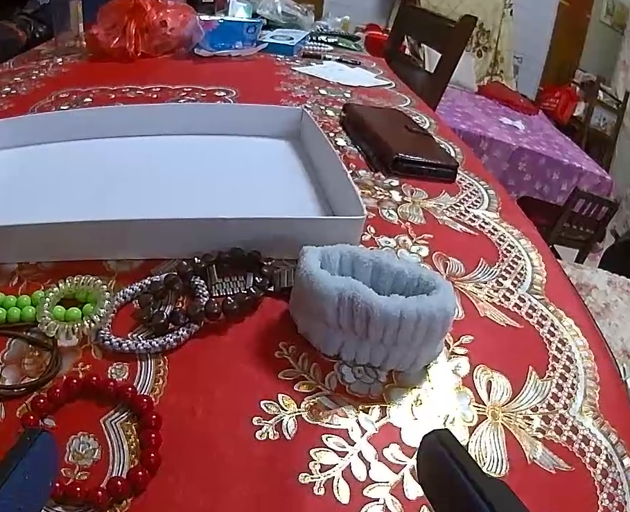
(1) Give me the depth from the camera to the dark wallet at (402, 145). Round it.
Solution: 42 centimeters
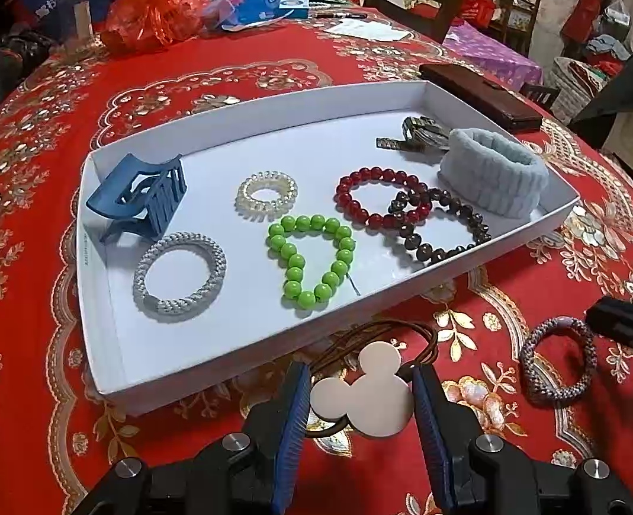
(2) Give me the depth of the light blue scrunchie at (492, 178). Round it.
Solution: 24 centimeters
